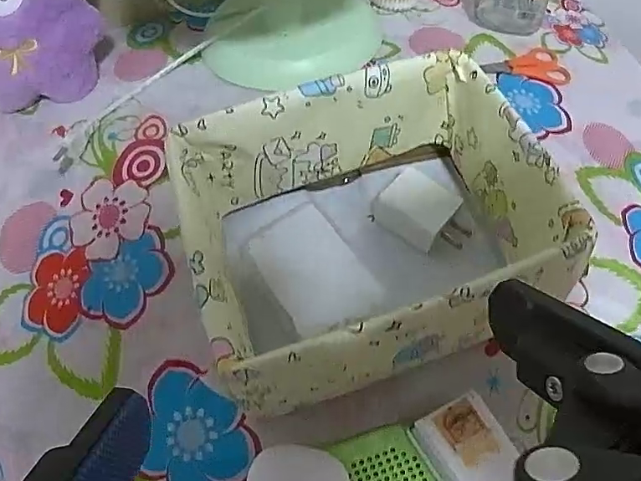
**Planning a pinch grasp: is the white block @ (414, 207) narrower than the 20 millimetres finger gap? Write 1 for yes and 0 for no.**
0

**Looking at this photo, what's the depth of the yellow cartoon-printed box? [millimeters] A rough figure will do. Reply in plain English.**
Its depth is about 306 millimetres.

